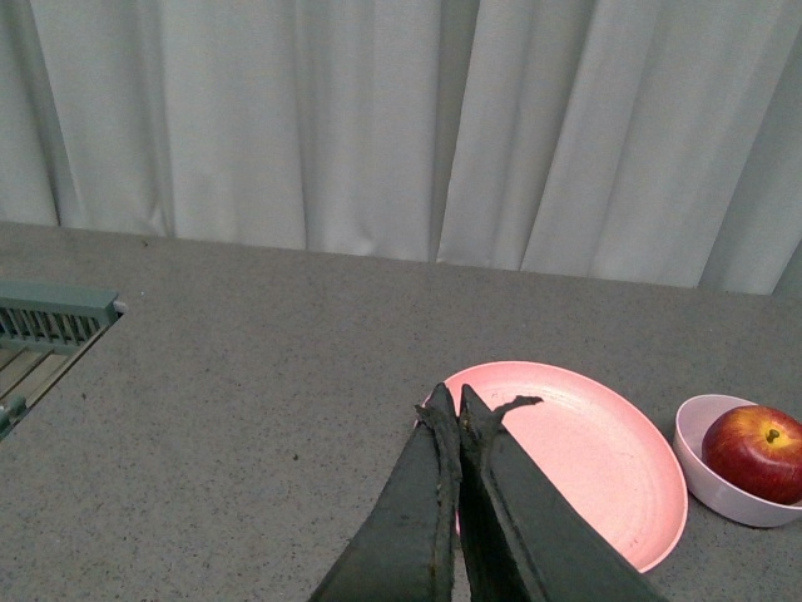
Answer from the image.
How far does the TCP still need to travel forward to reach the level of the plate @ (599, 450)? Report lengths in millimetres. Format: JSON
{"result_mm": 249}
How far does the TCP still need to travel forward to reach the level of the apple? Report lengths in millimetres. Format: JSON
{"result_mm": 206}
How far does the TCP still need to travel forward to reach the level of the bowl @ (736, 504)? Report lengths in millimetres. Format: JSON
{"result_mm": 182}
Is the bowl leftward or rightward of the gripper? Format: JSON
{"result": "right"}
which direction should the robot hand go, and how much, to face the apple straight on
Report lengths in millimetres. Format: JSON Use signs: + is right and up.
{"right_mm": 270, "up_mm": -222}
